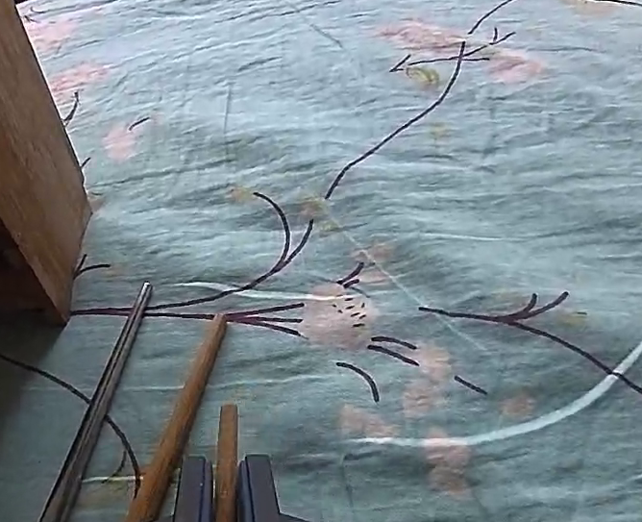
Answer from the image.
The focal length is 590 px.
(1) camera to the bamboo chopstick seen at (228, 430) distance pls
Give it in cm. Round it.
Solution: 14 cm.
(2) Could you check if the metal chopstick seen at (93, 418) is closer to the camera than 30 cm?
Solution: yes
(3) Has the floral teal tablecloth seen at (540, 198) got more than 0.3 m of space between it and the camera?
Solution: no
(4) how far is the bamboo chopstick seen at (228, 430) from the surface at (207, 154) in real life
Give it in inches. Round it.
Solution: Somewhere around 5 in.
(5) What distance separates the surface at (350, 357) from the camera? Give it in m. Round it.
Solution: Its depth is about 0.15 m.
